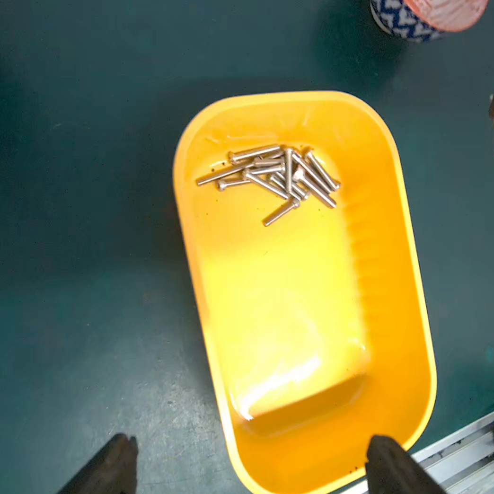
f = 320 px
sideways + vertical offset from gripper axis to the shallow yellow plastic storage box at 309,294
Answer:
48 millimetres right / 48 millimetres down.
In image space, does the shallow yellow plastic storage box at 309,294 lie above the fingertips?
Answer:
Yes.
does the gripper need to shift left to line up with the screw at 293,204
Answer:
No.
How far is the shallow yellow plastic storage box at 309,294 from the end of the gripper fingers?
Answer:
187 millimetres.
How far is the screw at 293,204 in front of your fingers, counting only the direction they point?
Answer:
197 millimetres.
